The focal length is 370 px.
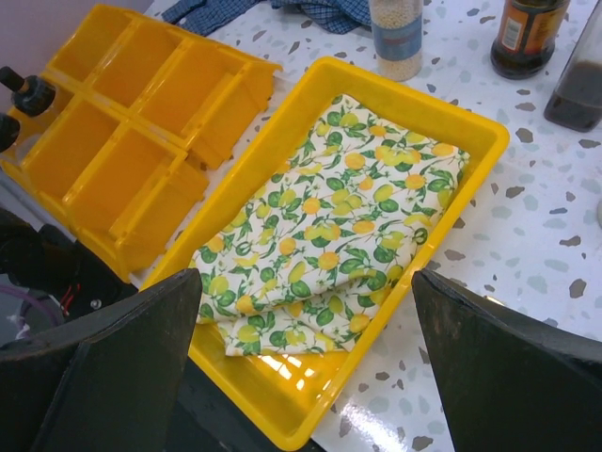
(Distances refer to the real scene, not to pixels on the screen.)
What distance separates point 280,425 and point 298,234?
187mm

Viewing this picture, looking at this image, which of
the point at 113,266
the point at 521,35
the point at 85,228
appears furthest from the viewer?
the point at 85,228

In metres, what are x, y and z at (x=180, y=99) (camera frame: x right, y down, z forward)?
(-0.186, -0.192, 0.533)

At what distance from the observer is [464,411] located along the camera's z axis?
10.0 centimetres

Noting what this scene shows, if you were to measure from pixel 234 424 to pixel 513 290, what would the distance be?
323 mm

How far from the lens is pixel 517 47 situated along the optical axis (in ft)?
1.299

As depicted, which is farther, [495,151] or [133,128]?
[133,128]

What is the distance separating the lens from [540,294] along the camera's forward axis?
36.0cm

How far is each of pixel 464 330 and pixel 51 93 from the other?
65.3cm

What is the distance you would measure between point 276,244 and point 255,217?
0.055 metres

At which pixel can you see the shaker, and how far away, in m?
(395, 39), 0.419 m

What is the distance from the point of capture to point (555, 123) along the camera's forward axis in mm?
409

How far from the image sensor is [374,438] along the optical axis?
0.361 metres

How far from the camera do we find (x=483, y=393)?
0.288 ft

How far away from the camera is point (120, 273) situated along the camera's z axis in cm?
46.2

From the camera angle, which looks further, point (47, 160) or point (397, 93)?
point (47, 160)

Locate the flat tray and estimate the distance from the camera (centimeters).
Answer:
(292, 407), 38.4 centimeters

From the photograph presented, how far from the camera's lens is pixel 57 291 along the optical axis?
1.637ft

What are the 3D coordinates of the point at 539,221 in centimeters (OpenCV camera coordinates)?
(24.1, -1.0, 38.2)
